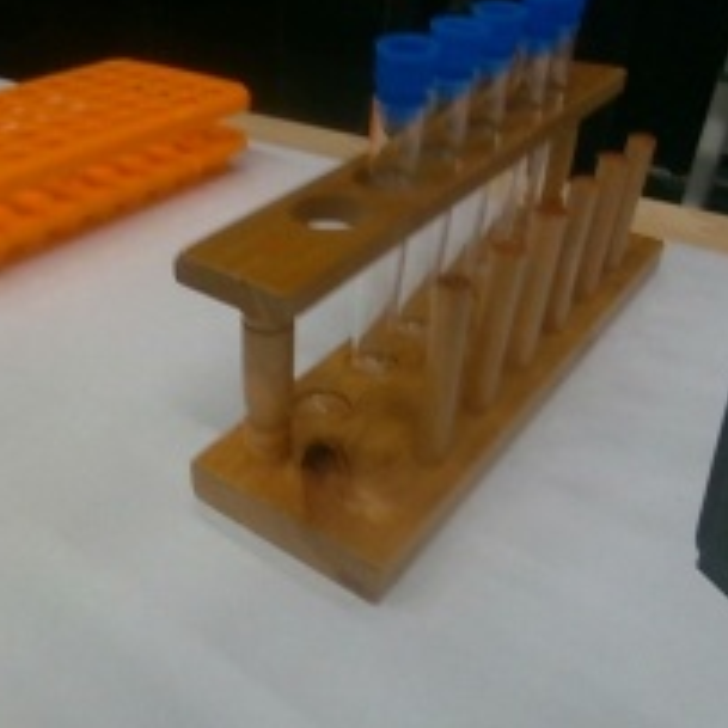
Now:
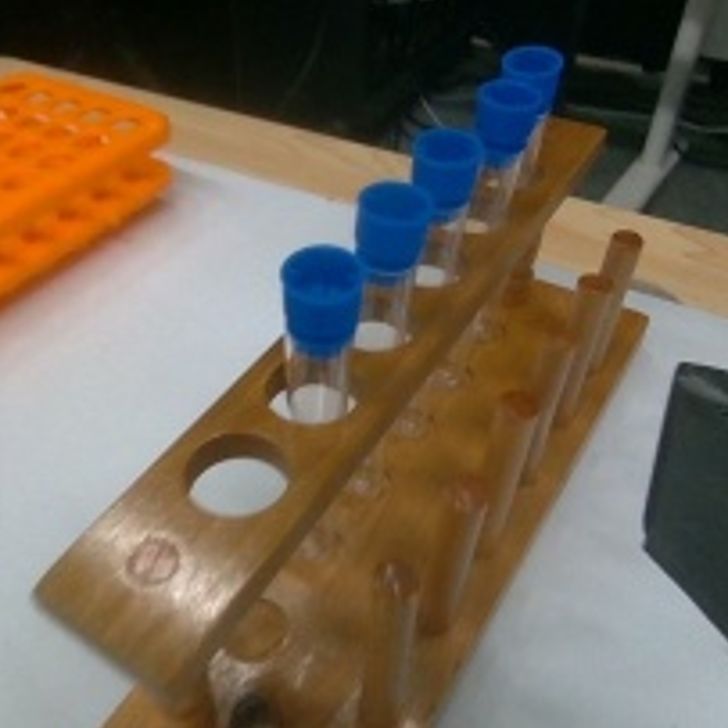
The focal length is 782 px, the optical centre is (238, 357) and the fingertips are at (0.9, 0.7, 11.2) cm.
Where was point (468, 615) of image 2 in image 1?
[503, 406]
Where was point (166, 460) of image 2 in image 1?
[275, 205]
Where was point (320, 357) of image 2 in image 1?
[400, 124]
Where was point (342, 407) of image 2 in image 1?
[408, 183]
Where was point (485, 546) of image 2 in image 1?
[517, 360]
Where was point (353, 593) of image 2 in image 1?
[405, 388]
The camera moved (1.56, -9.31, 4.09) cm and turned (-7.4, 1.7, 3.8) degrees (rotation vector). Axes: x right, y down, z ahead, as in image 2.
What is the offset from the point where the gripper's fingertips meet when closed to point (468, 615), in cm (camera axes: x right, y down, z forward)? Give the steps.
In image 1: (503, 406)
Lens distortion: small
Corrected for the turn = (503, 406) rotated by (7.4, -1.7, -3.8) degrees = (477, 288)
Parallax in y = 288 − 615 = -327 px
Pixels from centre = 288 − 357 = -69 px
Depth = (focal length × move down − pixels from centre × move ahead) / parallax = (782 × (-9.31) − (-69) × 4.09) / (-327) = (-7280.42 − (-282.21)) / (-327) = -6998.21 / (-327) = 21.4 cm
Right of the camera = (x − centre x) × depth / focal length = (468 − 238) × 21.4 / 782 = 6.3 cm
Down from the camera = (y − centre y) × depth / focal length = (615 − 357) × 21.4 / 782 = 7.1 cm
Offset = (right, down, depth) − fingertips = (6.3, 7.1, 21.4) − (0.9, 0.7, 11.2) = (5.4, 6.4, 10.2) cm
Between the fingers? no
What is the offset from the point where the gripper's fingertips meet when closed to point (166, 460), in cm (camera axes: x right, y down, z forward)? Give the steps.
In image 1: (275, 205)
Lens distortion: small
Corrected for the turn = (275, 205) rotated by (7.4, -1.7, -3.8) degrees = (239, 96)
Parallax in y = 96 − 460 = -364 px
Pixels from centre = 96 − 357 = -261 px
Depth = (focal length × move down − pixels from centre × move ahead) / parallax = (782 × (-9.31) − (-261) × 4.09) / (-364) = (-7280.42 − (-1067.49)) / (-364) = -6212.93 / (-364) = 17.1 cm
Right of the camera = (x − centre x) × depth / focal length = (166 − 238) × 17.1 / 782 = -1.6 cm
Down from the camera = (y − centre y) × depth / focal length = (460 − 357) × 17.1 / 782 = 2.3 cm
Offset = (right, down, depth) − fingertips = (-1.6, 2.3, 17.1) − (0.9, 0.7, 11.2) = (-2.5, 1.6, 5.9) cm
Between the fingers? no
